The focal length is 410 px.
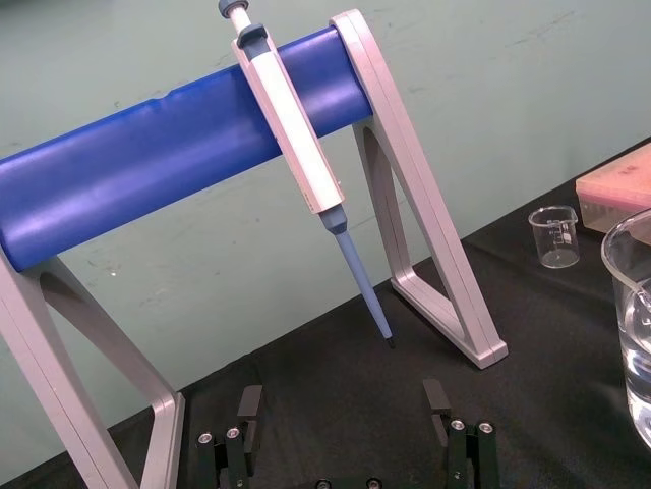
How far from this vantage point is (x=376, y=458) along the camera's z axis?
0.856 feet

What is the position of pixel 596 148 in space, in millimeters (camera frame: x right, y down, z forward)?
(566, -204, 846)

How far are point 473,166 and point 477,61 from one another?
0.18 m

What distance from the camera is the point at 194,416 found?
379 mm

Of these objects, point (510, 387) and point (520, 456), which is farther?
point (510, 387)

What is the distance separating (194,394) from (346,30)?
357 mm

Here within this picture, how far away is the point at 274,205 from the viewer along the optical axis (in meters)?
0.67

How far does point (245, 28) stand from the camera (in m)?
0.24

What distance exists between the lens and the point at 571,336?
0.926 feet

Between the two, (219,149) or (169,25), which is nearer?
(219,149)

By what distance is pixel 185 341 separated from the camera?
0.70 meters

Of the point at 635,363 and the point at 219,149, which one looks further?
the point at 219,149

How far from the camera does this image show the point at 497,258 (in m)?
0.39

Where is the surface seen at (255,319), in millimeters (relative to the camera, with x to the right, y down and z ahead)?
(-130, 133, 720)

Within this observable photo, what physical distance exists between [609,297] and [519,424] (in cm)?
12.6

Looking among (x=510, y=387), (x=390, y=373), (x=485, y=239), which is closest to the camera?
(x=510, y=387)

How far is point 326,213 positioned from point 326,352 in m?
0.18

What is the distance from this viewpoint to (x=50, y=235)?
0.26m

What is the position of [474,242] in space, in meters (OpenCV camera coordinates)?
(0.154, -0.002, 0.428)

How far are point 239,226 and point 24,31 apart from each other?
0.38 m

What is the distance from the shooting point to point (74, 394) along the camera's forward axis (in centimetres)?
25.2

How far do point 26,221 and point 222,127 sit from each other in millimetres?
141

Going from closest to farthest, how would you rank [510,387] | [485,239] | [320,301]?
[510,387]
[485,239]
[320,301]
